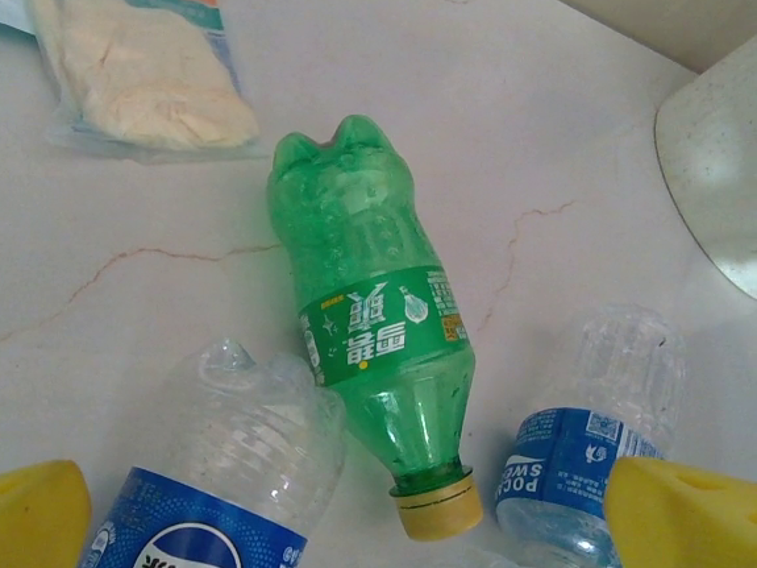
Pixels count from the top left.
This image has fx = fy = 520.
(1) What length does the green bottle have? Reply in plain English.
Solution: Measured end to end, the green bottle is approximately 15.1 cm.
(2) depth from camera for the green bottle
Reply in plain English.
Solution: The estimated depth of the green bottle from the camera is 17.6 cm.
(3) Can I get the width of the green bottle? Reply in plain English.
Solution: The true width of the green bottle is 5.6 cm.
